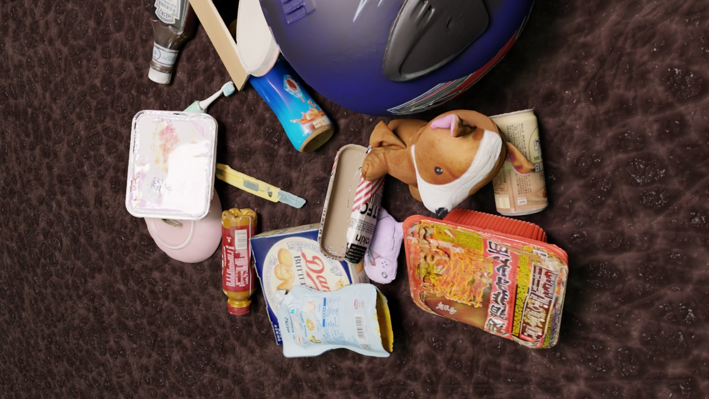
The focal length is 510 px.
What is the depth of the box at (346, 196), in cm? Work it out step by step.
Edge pixels: (365, 146), (340, 260)
Real size: about 15.8 cm
Size in the image = sqrt((365 - 340)^2 + (260 - 146)^2) = 117 px
Distance from the camera = focal length * real size / size in the image = 510 * 15.8 / 117 = 68.9 cm
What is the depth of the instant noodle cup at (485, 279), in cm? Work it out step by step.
Edge pixels: (407, 276), (568, 276)
Real size: about 19.1 cm
Size in the image = 568 - 407 = 161 px
Distance from the camera = focal length * real size / size in the image = 510 * 19.1 / 161 = 60.5 cm
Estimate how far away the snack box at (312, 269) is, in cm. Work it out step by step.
Edge pixels: (251, 238), (281, 343)
Real size: about 16.8 cm
Size in the image = sqrt((281 - 251)^2 + (343 - 238)^2) = 109 px
Distance from the camera = focal length * real size / size in the image = 510 * 16.8 / 109 = 78.6 cm
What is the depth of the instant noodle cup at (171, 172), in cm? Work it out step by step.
Edge pixels: (172, 110), (172, 220)
Real size: about 18.0 cm
Size in the image = 220 - 110 = 110 px
Distance from the camera = focal length * real size / size in the image = 510 * 18.0 / 110 = 83.5 cm
